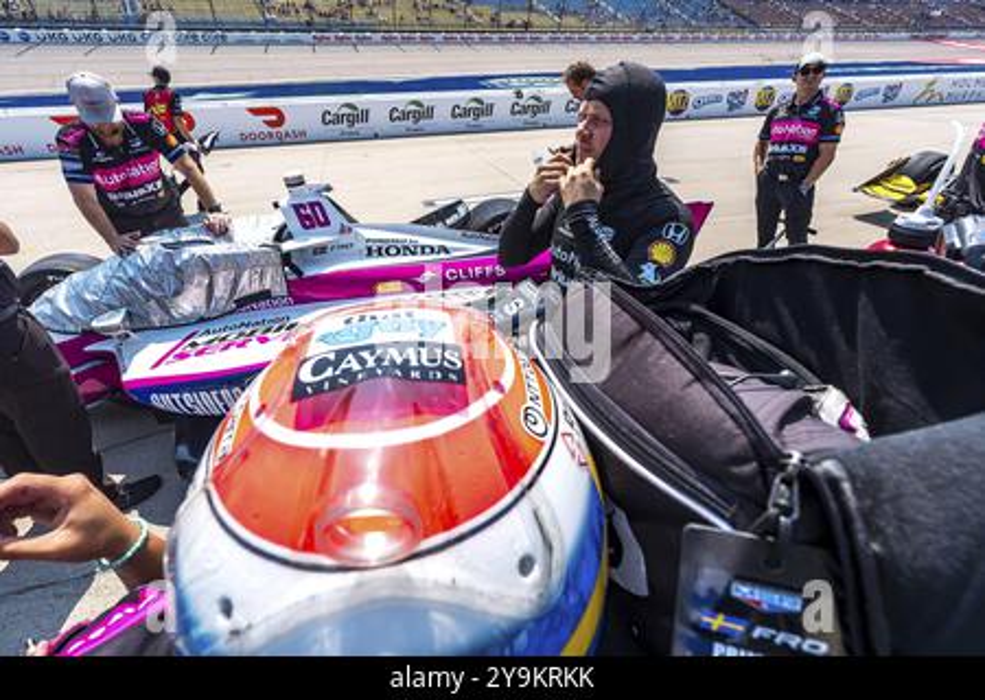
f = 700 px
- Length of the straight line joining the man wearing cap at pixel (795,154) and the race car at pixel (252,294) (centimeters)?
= 370.5
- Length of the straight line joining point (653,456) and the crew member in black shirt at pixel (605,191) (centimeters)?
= 139.9
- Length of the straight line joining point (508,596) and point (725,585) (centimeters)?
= 37.4
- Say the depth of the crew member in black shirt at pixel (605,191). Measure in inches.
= 99.7
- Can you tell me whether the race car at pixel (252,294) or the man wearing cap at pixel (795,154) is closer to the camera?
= race car
